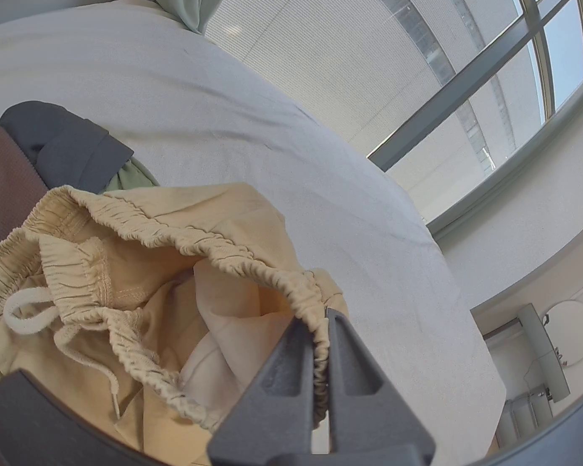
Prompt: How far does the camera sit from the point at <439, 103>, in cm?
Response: 100.1cm

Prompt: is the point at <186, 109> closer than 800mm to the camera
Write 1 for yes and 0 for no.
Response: 1

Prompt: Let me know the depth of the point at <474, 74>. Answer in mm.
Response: 809mm

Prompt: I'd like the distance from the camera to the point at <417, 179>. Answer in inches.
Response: 57.3in

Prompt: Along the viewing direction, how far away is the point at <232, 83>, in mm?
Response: 549mm

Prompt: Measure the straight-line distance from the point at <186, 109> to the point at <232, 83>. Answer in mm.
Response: 302mm

